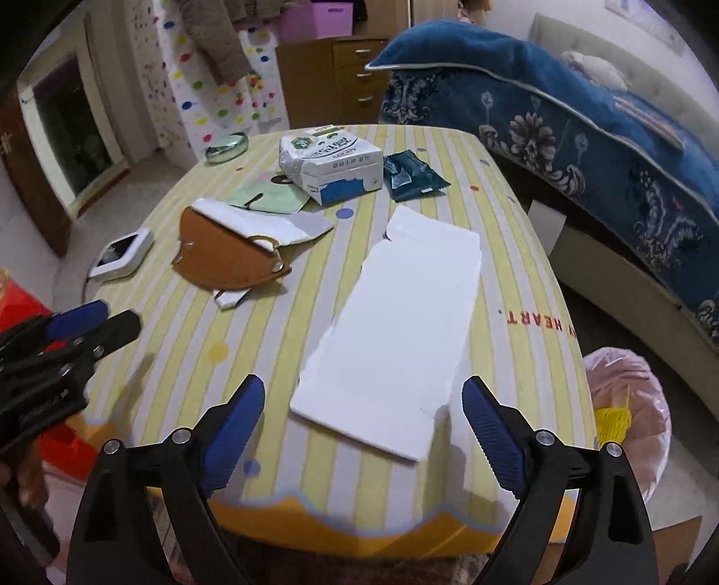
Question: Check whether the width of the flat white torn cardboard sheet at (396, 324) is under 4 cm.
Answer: no

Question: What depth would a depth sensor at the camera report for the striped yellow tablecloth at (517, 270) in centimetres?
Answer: It's roughly 17.9 cm from the lens.

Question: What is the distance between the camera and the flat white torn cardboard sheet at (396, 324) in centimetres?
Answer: It's about 15.9 cm away.

